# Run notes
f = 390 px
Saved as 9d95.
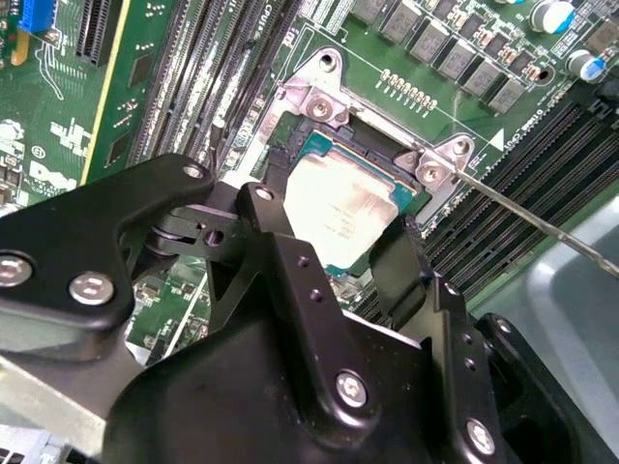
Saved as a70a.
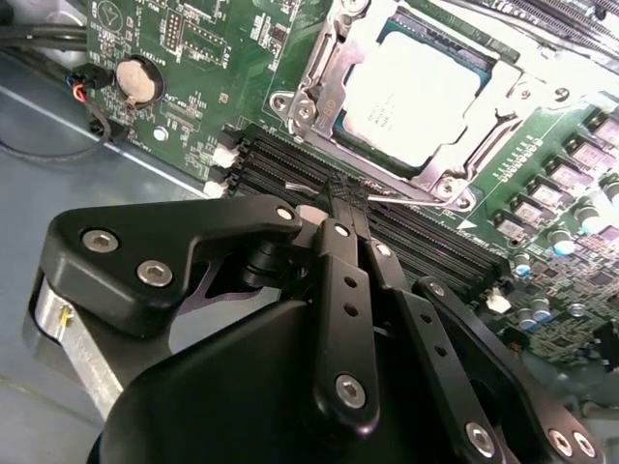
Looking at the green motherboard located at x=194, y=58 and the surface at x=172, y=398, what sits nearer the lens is the surface at x=172, y=398.
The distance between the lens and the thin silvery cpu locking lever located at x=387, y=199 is 181 millimetres.
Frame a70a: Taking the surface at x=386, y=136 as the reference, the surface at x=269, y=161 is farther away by 28 millimetres.
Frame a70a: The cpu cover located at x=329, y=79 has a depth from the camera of 151 millimetres.
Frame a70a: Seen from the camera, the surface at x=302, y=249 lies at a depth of 112 millimetres.
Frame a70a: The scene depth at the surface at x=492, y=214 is 173 millimetres.
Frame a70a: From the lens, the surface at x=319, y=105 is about 158 millimetres away.
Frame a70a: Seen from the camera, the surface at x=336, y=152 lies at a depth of 175 millimetres.
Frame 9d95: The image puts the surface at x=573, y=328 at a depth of 141 millimetres.
